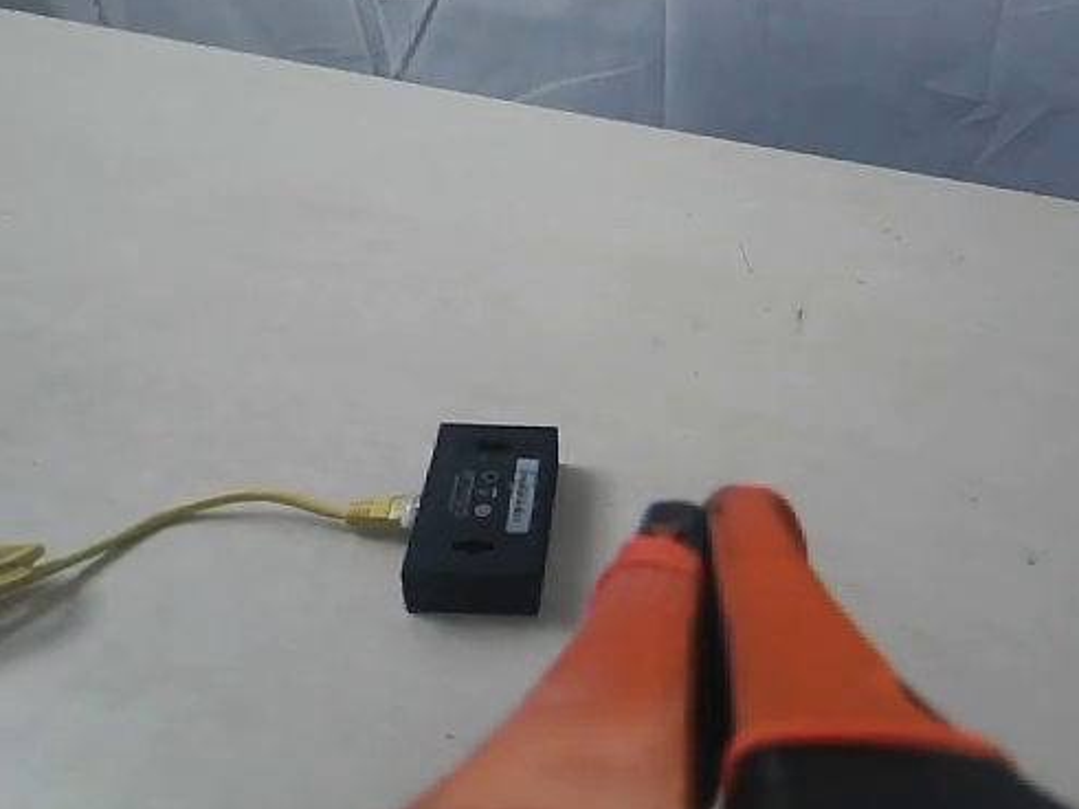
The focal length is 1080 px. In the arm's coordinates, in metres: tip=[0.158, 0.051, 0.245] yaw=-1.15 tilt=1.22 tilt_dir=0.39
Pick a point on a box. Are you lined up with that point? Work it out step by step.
Box: pixel (484, 513)
Going straight down, the gripper lands: below the picture
Error right in the picture ≈ -0.065 m
Error up in the picture ≈ 0.213 m
Picture right, in the arm's axes = (cos(yaw), sin(yaw)) = (cos(-1.15), sin(-1.15)) = (0.408, -0.913)
Picture up, in the arm's axes = (-sin(yaw), cos(yaw)) = (0.913, 0.408)
Move = error right × picture right + error up × picture up = -0.065 × (0.408, -0.913) + 0.213 × (0.913, 0.408) = (0.168, 0.146) m
New position = tip + move = (0.158, 0.051) + (0.168, 0.146) = (0.326, 0.197) m
Length of the move = √(0.168² + 0.146²) = 0.223 m
Lined up (within 0.02 m)? 0.223 ≥ 0.02, so no
